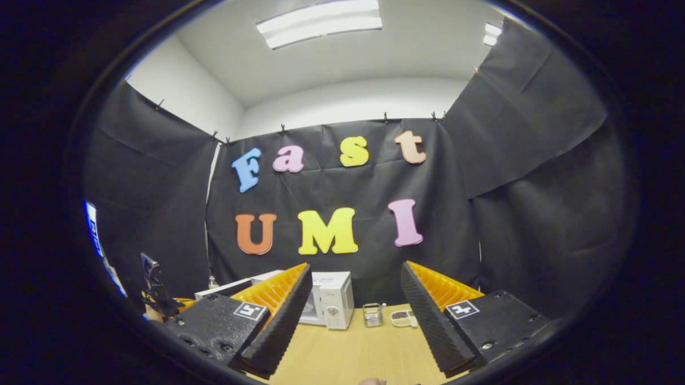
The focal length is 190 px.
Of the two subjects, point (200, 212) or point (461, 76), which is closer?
point (200, 212)

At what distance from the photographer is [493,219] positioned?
71.5 centimetres

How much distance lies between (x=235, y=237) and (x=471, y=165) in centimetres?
161.5

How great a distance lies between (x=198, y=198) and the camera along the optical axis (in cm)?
104.2

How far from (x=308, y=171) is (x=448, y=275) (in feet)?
3.773

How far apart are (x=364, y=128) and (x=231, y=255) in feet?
4.544

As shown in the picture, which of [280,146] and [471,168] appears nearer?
[471,168]

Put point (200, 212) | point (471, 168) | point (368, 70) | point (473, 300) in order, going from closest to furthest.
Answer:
point (473, 300), point (471, 168), point (200, 212), point (368, 70)

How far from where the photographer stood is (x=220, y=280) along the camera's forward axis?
950 millimetres

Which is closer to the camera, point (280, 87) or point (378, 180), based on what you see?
point (378, 180)

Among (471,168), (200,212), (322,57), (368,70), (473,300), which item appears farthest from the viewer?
(368,70)

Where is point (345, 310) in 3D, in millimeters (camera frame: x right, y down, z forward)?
(6, 497, 540)

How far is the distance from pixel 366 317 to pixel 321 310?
0.621 ft

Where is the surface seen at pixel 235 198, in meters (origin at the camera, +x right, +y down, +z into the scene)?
(-0.772, 0.044, 1.153)

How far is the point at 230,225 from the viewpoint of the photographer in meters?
1.081

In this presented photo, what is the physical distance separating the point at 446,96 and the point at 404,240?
7.164 ft

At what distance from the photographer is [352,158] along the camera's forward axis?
1.172 m

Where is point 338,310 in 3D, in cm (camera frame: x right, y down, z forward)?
(-2.0, 46.8, 51.3)

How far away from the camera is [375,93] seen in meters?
1.920

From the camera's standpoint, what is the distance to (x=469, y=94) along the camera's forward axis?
0.757 m

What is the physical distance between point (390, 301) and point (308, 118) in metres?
2.076

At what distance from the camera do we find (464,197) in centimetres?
96.5

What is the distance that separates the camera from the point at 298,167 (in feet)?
3.914
